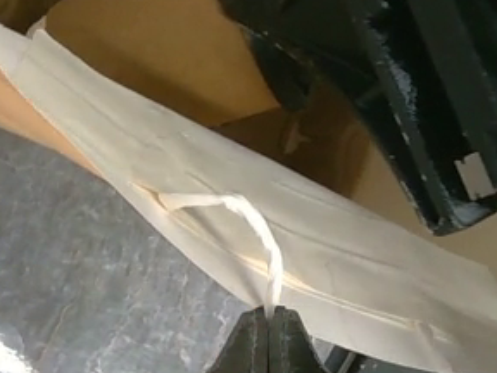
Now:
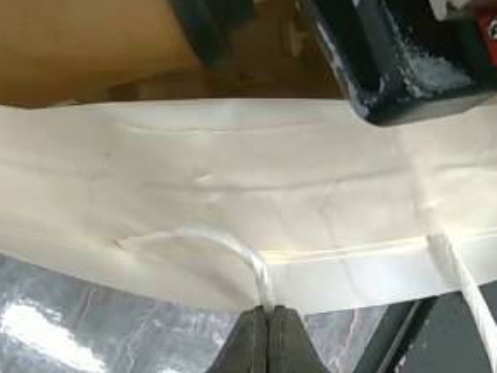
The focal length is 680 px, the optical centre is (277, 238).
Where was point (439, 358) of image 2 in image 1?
out of view
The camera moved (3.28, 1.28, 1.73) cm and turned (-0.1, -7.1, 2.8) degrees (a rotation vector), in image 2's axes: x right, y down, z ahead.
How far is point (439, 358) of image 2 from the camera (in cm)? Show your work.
Match in image 1: out of view, so can't triangulate
Depth by eye: about 43.1 cm
